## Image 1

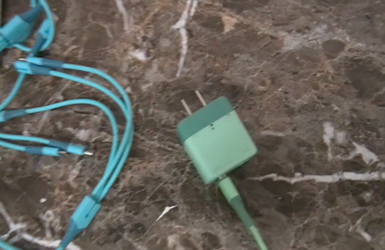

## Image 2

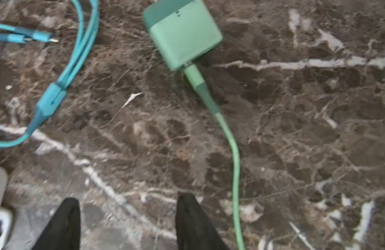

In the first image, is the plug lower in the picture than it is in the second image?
yes
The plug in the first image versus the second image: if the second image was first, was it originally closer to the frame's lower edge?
no
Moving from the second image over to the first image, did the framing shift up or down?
up
